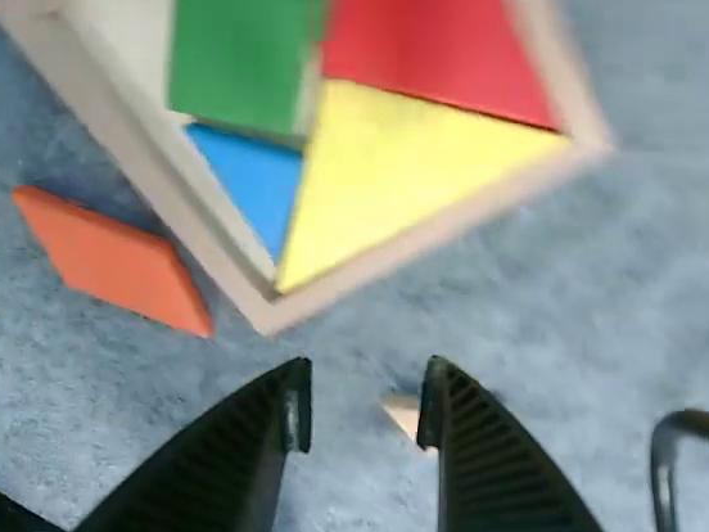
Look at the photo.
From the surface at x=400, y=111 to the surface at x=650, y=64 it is 2.7 inches.
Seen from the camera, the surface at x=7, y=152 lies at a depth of 7.0 inches.
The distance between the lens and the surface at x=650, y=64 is 6.2 inches.
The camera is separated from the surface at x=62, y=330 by 8.2 inches.
